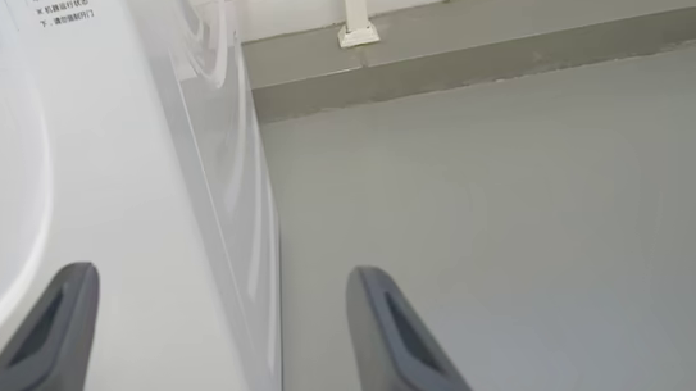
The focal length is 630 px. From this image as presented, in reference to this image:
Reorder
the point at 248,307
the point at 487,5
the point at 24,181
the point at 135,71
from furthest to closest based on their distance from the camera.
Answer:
the point at 487,5 > the point at 248,307 > the point at 24,181 > the point at 135,71

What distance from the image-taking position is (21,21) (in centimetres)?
27.9

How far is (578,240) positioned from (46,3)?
64.1 centimetres

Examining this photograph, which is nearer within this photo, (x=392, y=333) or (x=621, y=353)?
(x=392, y=333)

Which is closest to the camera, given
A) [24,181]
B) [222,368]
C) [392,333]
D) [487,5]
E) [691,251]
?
[392,333]

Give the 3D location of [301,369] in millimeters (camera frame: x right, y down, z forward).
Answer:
(-47, 175, 648)

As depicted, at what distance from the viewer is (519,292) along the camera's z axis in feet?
2.33

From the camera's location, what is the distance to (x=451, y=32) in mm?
1147

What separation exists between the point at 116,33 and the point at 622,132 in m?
0.80

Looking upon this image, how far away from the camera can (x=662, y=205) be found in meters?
0.80

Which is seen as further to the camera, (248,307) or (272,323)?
(272,323)

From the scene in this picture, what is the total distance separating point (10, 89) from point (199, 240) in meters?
0.14

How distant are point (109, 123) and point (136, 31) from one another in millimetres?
53

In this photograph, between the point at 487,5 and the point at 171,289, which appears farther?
the point at 487,5

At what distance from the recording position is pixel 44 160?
1.086 feet

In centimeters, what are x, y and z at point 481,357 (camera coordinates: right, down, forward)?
(12.1, 15.2, 64.4)

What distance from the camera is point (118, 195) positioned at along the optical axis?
0.34m

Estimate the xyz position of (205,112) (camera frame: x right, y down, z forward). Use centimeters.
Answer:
(-9.4, -5.5, 41.4)

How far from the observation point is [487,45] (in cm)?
109.3

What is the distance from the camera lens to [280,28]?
3.943 ft

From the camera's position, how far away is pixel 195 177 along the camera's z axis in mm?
369

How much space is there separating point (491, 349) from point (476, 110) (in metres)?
0.48

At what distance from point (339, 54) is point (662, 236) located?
1.910 ft
